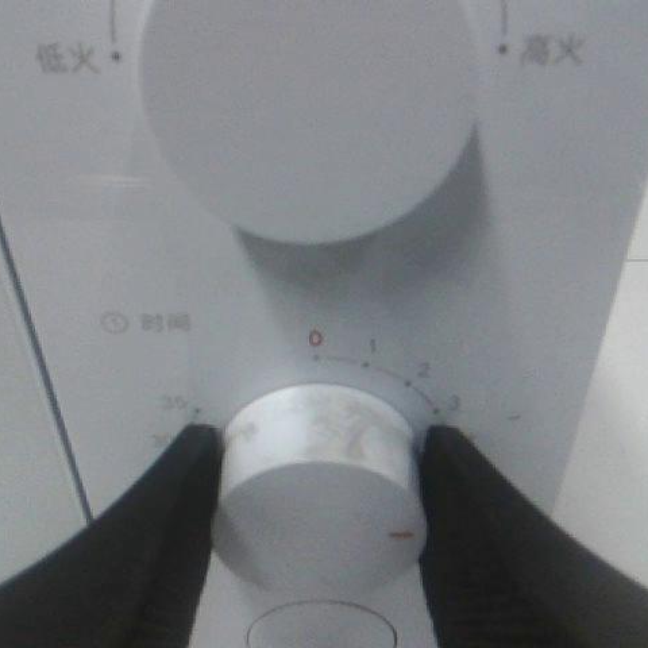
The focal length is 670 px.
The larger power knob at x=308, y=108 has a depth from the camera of 7.0 centimetres.
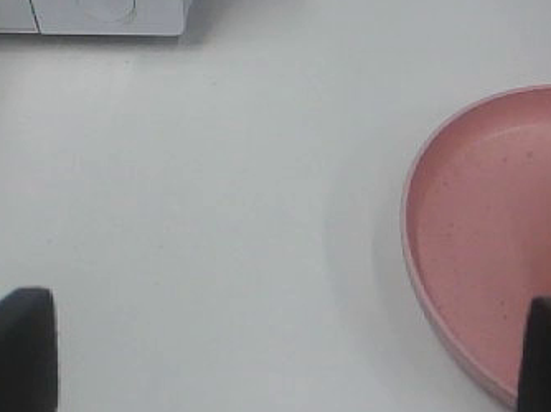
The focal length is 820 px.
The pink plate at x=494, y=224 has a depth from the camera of 42.8 centimetres.
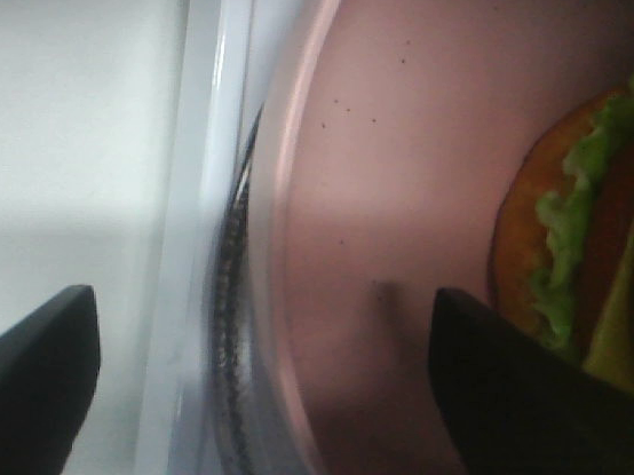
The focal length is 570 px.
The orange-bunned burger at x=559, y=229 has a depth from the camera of 15.7 centimetres.
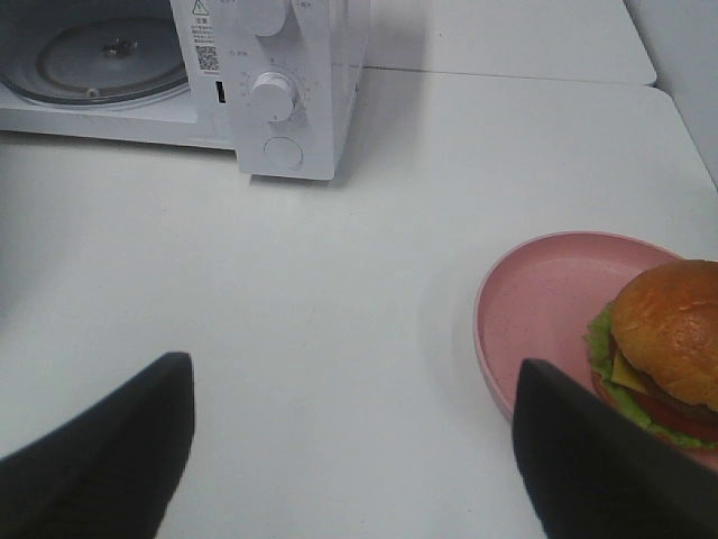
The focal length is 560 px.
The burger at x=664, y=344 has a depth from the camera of 30.7 centimetres.
